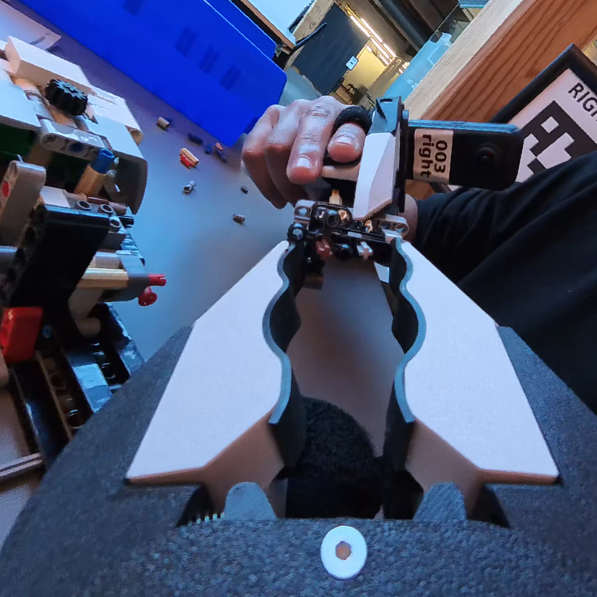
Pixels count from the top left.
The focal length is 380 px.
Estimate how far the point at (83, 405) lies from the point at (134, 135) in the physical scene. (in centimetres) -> 12.5
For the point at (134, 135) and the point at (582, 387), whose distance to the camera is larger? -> point at (582, 387)
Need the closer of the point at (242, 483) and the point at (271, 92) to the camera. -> point at (242, 483)
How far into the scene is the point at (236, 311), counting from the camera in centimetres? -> 10.2
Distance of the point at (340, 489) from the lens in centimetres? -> 9.1
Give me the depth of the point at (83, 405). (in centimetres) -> 13.2
